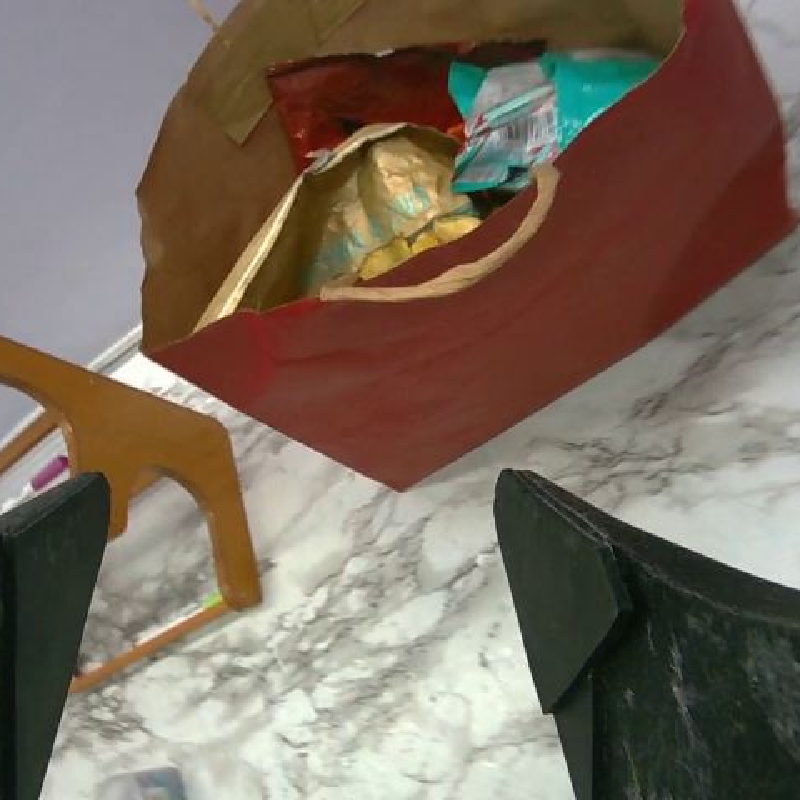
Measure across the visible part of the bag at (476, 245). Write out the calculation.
True size ≈ 36.2 cm
Opposite edges: (144, 245), (772, 245)
Size in the image = 772 - 144 = 628 px
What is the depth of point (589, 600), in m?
0.100
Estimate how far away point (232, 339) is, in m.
0.287
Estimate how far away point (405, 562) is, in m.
0.487
